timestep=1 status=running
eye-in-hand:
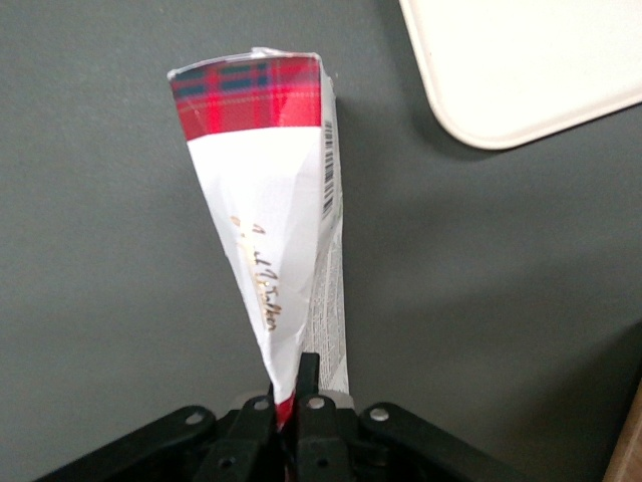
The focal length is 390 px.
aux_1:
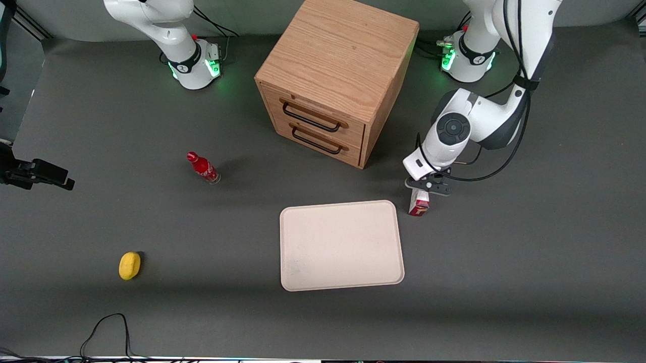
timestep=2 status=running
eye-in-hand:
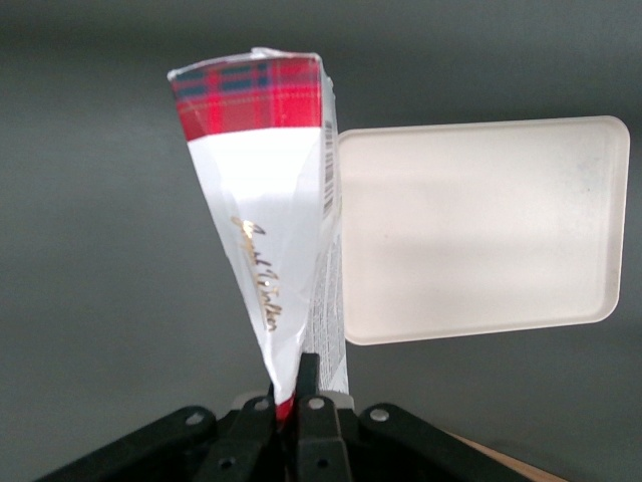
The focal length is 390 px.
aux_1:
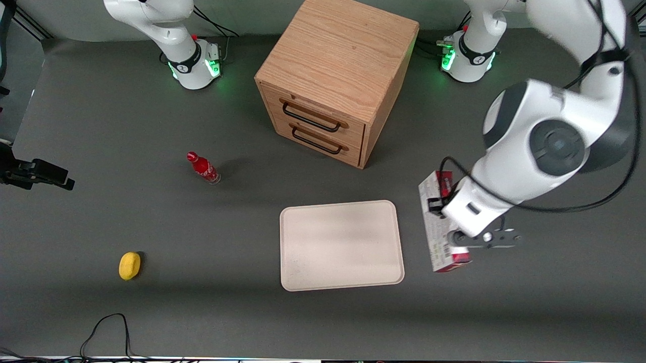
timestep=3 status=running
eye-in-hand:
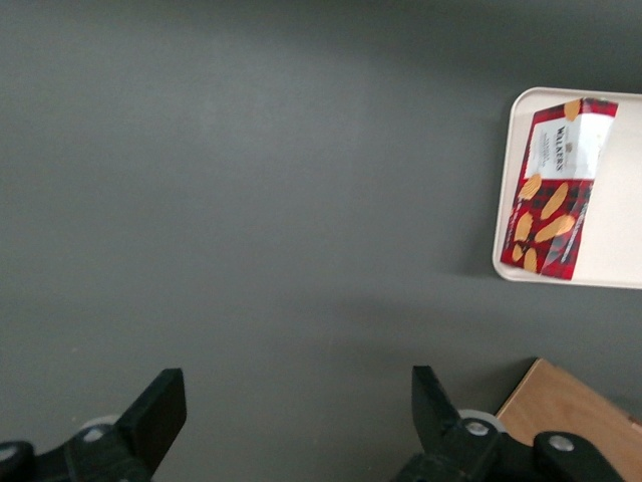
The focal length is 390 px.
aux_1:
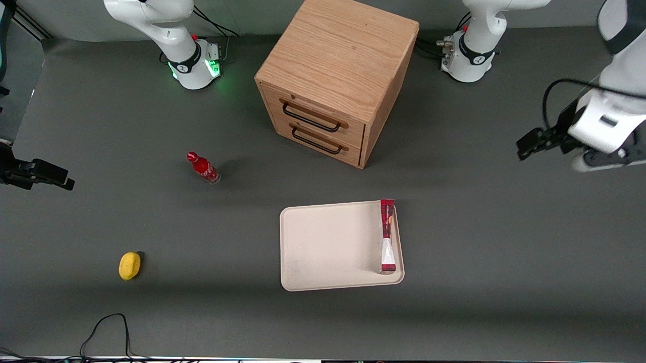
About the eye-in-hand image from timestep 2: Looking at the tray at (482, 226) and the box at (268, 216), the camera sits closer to the box.
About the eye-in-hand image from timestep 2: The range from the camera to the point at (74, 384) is 48.5 centimetres.
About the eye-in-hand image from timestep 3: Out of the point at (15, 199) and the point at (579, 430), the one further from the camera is the point at (15, 199).
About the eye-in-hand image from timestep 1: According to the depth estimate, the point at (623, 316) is 21.4 centimetres from the camera.
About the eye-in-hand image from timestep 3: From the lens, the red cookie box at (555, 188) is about 46.8 centimetres away.
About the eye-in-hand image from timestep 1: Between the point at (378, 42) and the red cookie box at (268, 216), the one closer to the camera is the red cookie box at (268, 216).
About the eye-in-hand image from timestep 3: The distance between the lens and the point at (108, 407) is 59.6 centimetres.
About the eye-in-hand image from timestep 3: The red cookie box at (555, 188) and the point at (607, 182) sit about 14.3 centimetres from each other.
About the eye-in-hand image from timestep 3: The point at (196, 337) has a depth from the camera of 58.0 centimetres.
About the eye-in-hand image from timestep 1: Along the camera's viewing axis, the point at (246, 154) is 9.8 centimetres out.
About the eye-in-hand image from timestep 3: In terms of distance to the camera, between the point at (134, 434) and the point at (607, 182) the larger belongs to the point at (607, 182).
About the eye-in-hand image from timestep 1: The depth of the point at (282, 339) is 11.4 centimetres.
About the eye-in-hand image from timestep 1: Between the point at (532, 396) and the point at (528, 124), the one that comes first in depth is the point at (528, 124).
